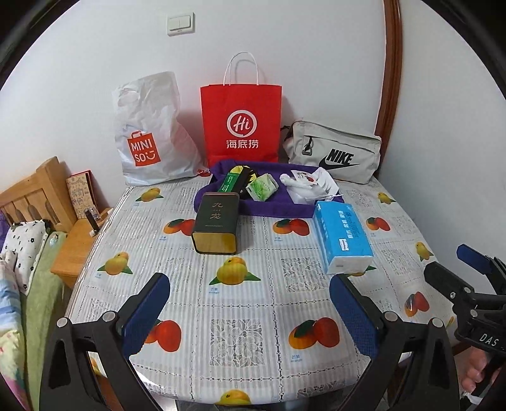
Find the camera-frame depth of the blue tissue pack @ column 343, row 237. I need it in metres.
About 0.329 meters

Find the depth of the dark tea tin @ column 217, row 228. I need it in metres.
About 0.335 meters

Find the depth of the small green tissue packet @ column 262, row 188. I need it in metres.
About 0.472 meters

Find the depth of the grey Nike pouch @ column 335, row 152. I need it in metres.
About 0.551 meters

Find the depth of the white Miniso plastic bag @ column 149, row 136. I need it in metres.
About 0.419 meters

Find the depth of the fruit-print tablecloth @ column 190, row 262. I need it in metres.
About 0.353 meters

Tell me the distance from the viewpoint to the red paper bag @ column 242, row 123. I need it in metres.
About 0.512 meters

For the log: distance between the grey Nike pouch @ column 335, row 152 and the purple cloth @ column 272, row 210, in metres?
About 0.315 meters

